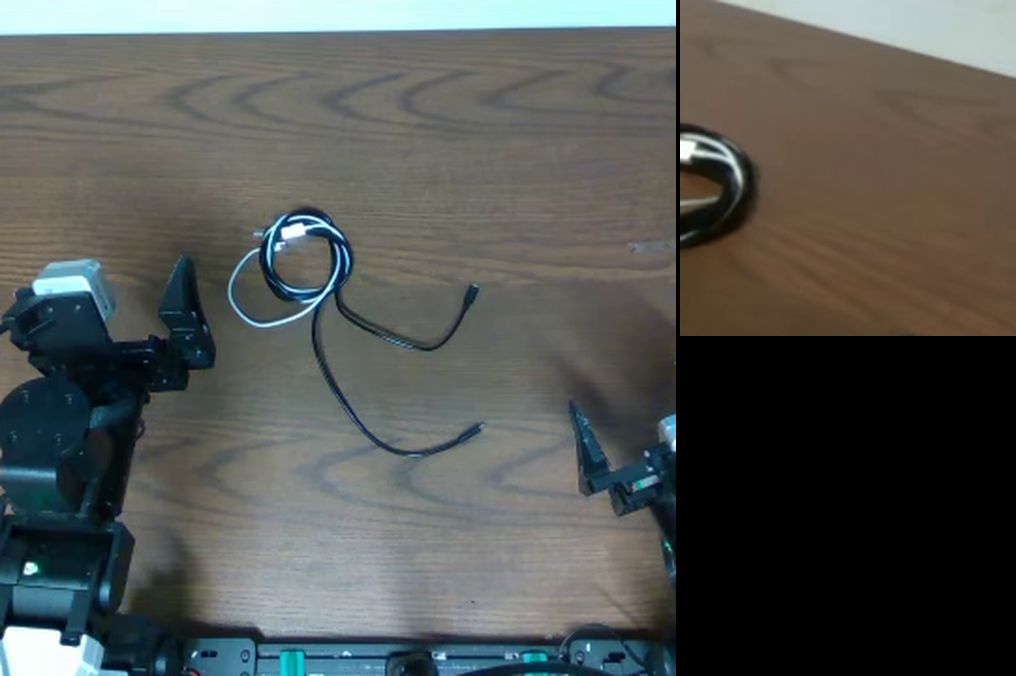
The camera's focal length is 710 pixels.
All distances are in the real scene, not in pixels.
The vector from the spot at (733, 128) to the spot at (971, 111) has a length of 18 centimeters.
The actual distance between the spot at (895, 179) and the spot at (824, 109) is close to 12 centimeters.
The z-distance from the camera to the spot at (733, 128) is 56 centimeters.
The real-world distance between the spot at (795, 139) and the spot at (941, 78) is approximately 17 centimeters.
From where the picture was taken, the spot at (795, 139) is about 54 centimeters away.
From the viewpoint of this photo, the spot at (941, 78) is 65 centimeters away.
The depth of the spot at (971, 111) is 59 centimeters.
